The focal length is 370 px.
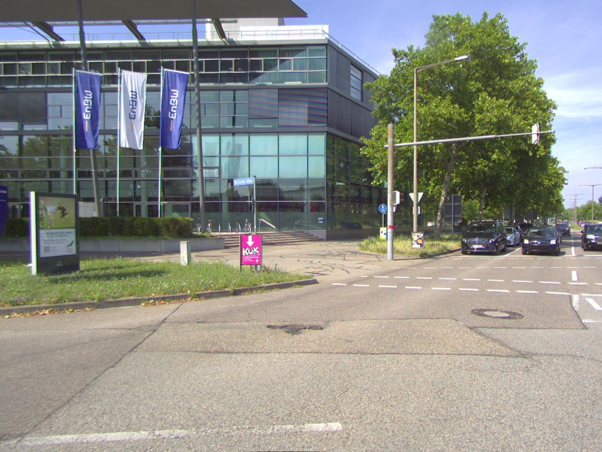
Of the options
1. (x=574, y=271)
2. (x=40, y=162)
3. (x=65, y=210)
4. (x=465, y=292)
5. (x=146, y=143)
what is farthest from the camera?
(x=40, y=162)

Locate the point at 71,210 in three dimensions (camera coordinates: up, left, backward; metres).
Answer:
(0.47, 7.34, -11.60)

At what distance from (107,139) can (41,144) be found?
25.4 feet

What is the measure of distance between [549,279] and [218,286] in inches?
373

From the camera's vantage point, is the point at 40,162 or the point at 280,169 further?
the point at 40,162

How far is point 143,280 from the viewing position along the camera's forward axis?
30.4 feet

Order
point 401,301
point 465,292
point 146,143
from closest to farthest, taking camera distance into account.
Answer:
point 401,301 → point 465,292 → point 146,143

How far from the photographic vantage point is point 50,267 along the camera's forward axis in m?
10.9

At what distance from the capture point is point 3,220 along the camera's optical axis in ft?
66.4

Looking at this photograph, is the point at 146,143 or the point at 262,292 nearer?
the point at 262,292

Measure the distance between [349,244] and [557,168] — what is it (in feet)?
123

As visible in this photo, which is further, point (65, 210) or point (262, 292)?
point (65, 210)

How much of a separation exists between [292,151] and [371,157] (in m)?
9.24

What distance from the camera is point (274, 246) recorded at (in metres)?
22.9

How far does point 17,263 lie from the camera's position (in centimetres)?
1303

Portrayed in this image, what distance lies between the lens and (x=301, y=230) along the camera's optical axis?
32075 mm

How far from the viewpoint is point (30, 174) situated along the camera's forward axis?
127ft

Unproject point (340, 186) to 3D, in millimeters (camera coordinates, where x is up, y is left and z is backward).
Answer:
(4777, -4876, -46472)

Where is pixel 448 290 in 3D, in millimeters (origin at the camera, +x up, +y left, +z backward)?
(-1532, -3621, -9230)

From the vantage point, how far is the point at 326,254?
18.2 metres

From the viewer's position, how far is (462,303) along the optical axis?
7805mm

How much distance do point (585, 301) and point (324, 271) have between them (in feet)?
23.3

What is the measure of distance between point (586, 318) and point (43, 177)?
38.6m
